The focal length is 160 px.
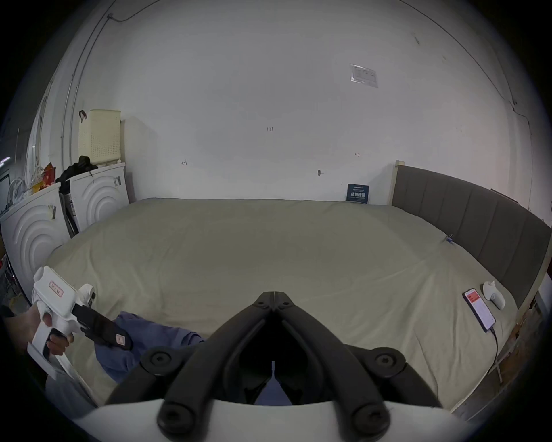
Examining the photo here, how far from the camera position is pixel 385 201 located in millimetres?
1104

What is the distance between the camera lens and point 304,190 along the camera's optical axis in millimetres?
1102

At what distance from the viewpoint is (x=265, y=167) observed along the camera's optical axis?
1048mm

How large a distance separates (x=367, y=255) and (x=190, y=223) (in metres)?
0.70

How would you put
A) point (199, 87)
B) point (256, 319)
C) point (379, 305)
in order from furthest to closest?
point (199, 87) → point (379, 305) → point (256, 319)

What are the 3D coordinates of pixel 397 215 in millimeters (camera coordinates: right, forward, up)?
(686, 761, 31)

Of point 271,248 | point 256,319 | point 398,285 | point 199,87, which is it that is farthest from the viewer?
point 199,87

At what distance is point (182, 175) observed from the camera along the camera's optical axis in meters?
1.07

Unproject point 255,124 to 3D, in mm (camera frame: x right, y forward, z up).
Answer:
(-135, 942, 631)

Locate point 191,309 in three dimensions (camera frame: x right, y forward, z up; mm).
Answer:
(-173, 277, -181)

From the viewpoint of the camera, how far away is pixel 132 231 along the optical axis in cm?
55.4

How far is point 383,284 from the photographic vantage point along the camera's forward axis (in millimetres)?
337

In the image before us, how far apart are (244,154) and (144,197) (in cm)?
99.4

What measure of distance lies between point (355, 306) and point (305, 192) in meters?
0.90

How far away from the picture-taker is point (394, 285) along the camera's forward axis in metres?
0.33

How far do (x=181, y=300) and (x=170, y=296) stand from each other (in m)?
0.04

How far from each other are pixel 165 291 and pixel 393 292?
0.55 meters

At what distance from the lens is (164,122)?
0.91 meters

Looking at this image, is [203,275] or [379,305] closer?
[379,305]

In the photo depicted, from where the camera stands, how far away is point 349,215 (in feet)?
2.59

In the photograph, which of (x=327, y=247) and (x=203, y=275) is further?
(x=327, y=247)

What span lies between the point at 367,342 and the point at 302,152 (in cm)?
104.1
